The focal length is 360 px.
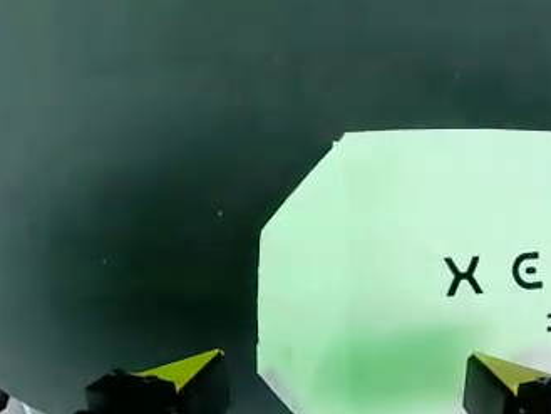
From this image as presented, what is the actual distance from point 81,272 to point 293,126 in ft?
0.626

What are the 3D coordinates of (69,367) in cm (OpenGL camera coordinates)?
(-19.0, -13.3, -25.1)

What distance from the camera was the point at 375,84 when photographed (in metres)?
0.184

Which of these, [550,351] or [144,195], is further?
[144,195]

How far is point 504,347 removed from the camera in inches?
4.00

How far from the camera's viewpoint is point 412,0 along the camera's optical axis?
17.7 centimetres

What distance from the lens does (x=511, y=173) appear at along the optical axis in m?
0.127

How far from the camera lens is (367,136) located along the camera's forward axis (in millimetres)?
148

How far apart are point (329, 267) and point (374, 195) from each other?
35 mm

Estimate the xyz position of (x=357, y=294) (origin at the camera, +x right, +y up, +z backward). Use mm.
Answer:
(31, -34, -130)

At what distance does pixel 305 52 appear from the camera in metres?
0.195

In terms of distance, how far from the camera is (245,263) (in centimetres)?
20.3

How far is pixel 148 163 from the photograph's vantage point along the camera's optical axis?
0.222 m

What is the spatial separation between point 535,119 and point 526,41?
53mm

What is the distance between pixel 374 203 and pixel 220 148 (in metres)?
0.105

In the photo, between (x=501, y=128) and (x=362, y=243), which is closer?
(x=362, y=243)

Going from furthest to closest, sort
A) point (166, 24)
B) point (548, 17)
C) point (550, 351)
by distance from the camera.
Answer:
1. point (166, 24)
2. point (548, 17)
3. point (550, 351)
